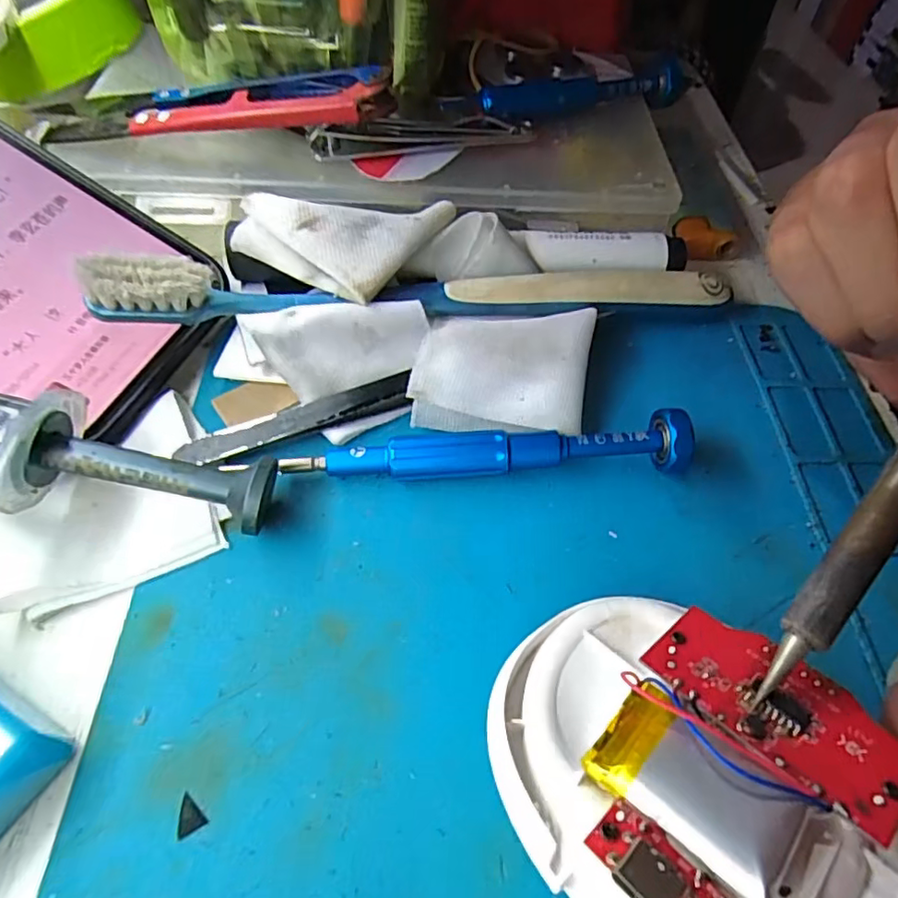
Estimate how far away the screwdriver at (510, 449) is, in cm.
15.0
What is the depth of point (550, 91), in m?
0.202
